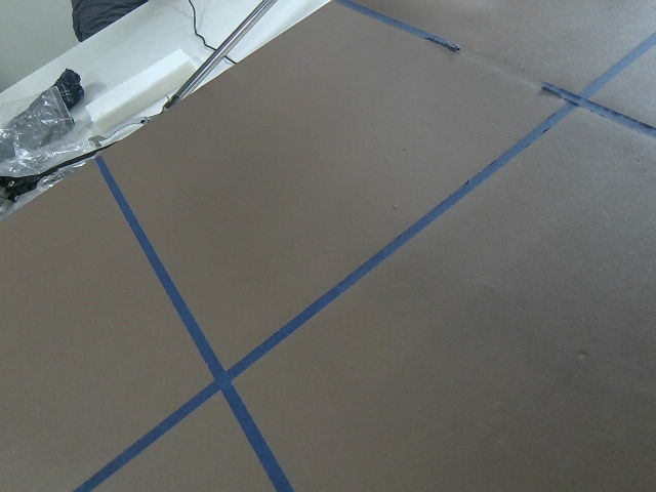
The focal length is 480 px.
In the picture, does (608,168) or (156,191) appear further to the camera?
(156,191)

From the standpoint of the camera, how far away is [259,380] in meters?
0.37

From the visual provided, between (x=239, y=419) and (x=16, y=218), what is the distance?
0.43 meters

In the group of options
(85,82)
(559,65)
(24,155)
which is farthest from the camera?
(85,82)

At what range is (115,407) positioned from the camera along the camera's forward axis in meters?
0.40

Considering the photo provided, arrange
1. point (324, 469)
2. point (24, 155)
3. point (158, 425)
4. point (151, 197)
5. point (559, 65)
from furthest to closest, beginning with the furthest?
point (24, 155) > point (151, 197) > point (559, 65) > point (158, 425) > point (324, 469)

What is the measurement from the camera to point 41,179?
2.445 feet

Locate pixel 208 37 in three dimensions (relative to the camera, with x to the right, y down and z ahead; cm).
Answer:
(-24.1, -42.5, 95.7)

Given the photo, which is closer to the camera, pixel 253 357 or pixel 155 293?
pixel 253 357

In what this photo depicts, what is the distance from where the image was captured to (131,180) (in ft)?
1.88

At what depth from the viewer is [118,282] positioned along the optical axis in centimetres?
48.0

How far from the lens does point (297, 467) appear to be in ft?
1.07

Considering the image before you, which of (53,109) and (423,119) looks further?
(53,109)

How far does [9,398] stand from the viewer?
43.3cm

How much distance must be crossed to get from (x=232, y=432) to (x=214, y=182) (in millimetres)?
275

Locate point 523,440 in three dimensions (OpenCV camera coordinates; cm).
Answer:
(12.1, 11.9, 29.6)

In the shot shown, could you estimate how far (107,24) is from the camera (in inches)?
48.09

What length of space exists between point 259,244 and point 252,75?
28.8 cm

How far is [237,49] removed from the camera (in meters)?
0.86

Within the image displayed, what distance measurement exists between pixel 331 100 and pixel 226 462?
0.39m

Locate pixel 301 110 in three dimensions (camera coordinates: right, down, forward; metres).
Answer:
(-0.031, -0.162, 0.556)

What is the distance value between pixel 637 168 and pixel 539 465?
0.817 feet

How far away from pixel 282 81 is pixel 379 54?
0.12m
